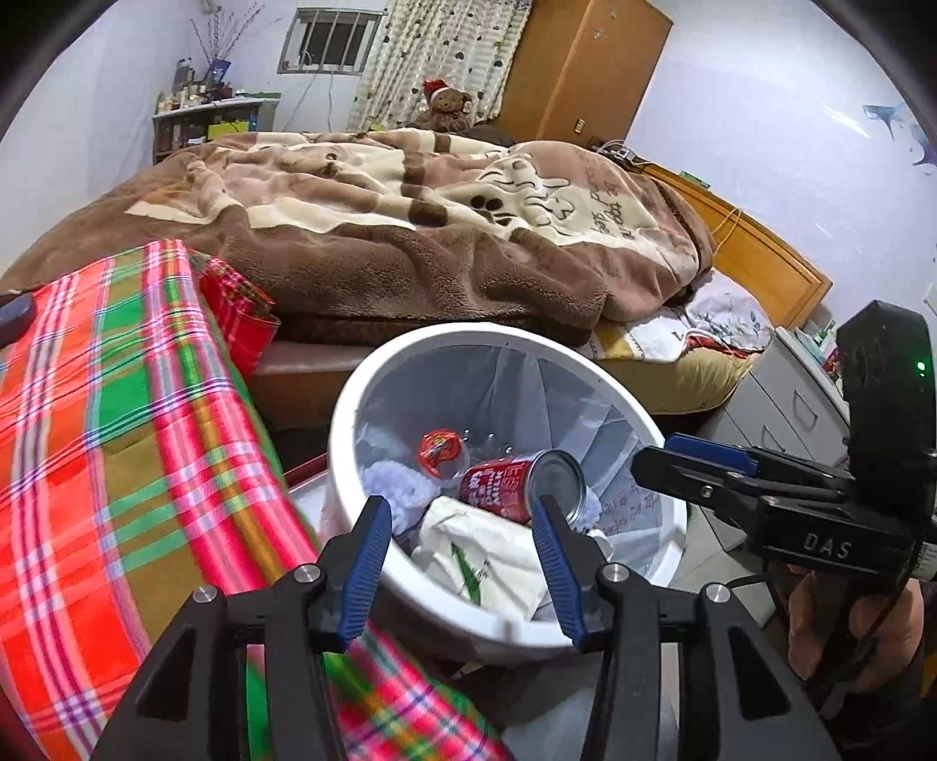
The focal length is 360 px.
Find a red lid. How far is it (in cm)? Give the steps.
Position in the image: (439, 448)
Edges: (423, 437), (451, 461)
Span in pixels = sqrt((451 - 423)**2 + (461 - 437)**2) = 37 px
Real span ~ 2.9 cm
Distance from the camera = focal length * real span / span in pixels = 360 * 2.9 / 37 = 28.2 cm
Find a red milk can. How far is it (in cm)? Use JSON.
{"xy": [515, 480], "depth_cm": 20.7}
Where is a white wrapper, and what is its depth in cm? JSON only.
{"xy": [480, 556], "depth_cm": 18.4}
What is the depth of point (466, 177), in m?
0.772
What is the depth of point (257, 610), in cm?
6.5
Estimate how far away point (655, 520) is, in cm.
22.3
